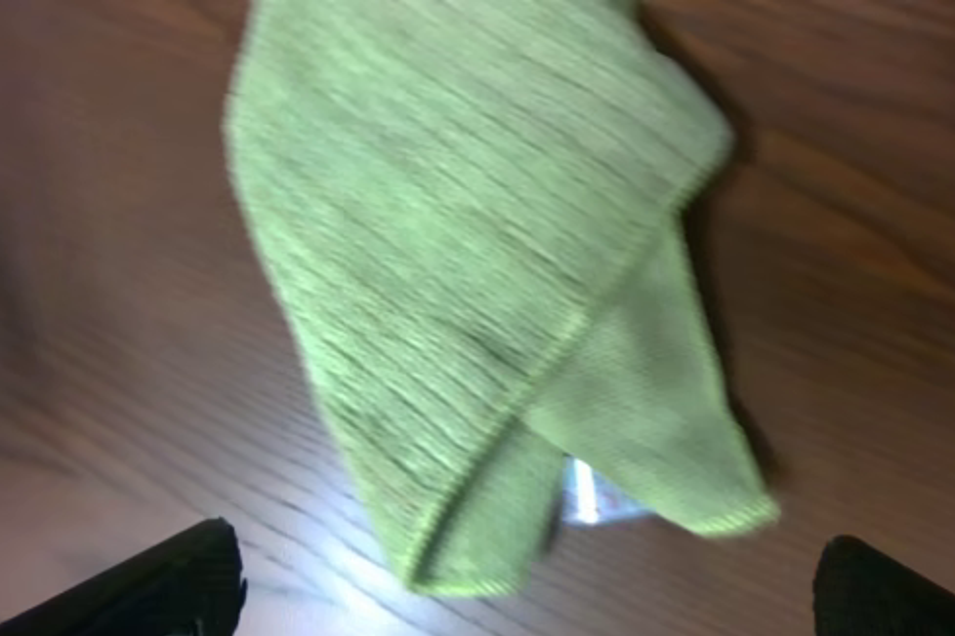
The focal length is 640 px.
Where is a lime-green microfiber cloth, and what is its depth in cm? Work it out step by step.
Position in the image: (477, 145)
Edge pixels: (283, 309), (686, 258)
Size in the image = √((686 − 283)² + (309 − 258)²) = 406 px
Real size ≈ 13.3 cm
Depth = focal length × real size ÷ size in the image = 640 × 13.3 ÷ 406 = 21.0 cm
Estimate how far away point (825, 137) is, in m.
0.207
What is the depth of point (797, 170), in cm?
20.8
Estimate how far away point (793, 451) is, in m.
0.208
